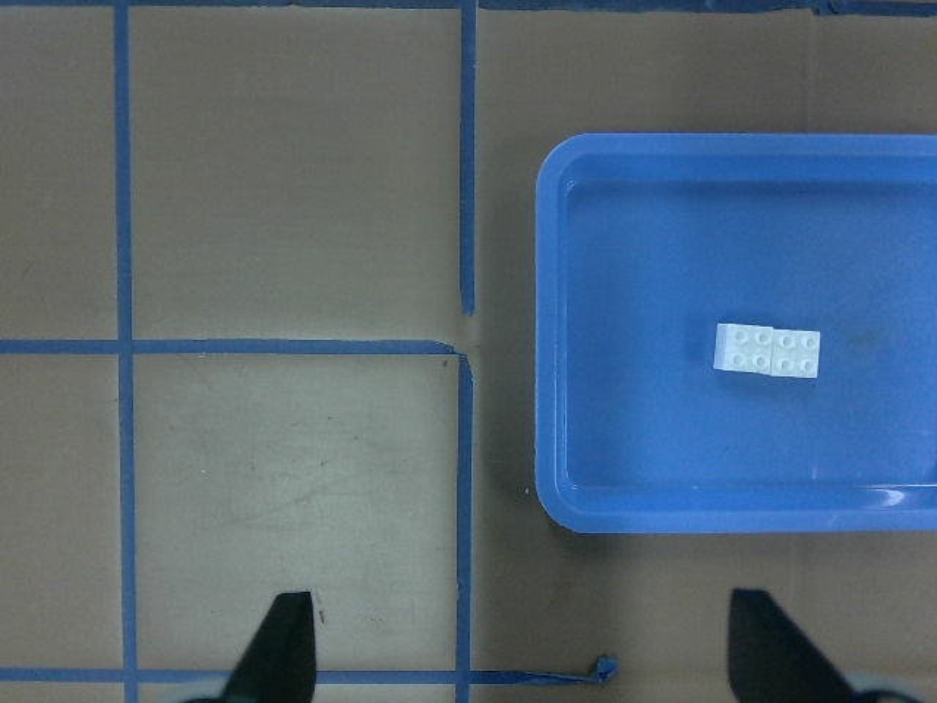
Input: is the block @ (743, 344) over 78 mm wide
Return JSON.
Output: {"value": false}
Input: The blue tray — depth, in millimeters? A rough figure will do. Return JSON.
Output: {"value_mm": 478}
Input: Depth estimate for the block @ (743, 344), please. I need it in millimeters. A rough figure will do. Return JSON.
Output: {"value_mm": 461}
